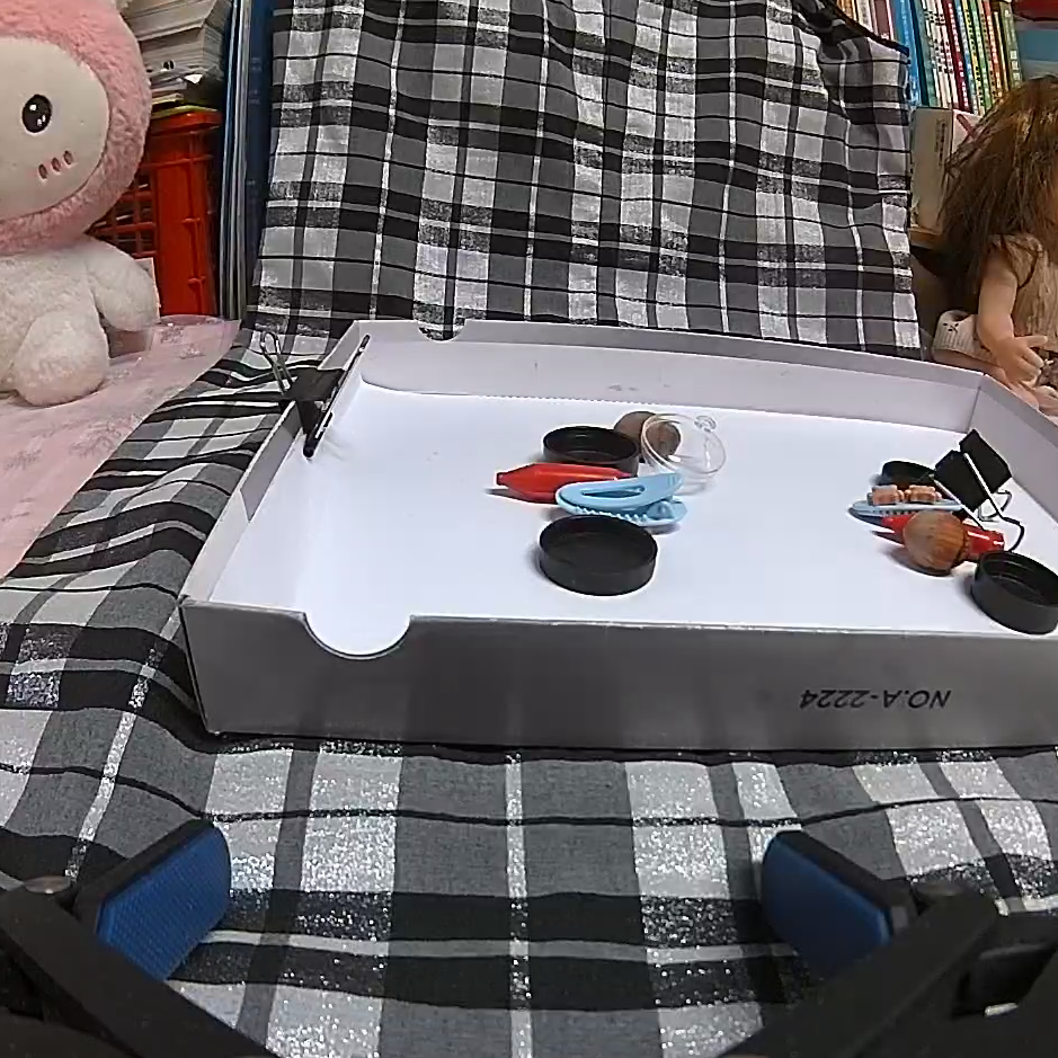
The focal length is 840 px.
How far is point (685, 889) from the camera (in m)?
0.150
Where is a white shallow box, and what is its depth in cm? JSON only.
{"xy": [365, 592], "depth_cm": 22.1}
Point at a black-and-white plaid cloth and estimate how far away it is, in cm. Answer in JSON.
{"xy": [615, 133], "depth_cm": 41.9}
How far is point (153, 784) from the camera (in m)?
0.161
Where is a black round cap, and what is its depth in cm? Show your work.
Position in the image: (590, 556)
Endpoints: (539, 555), (656, 555)
Size in pixels = 656 − 539 = 117 px
True size ≈ 3.3 cm
Distance from the camera = focal length × true size / size in pixels = 840 × 3.3 / 117 = 23.7 cm
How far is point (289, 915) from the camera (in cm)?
14.3
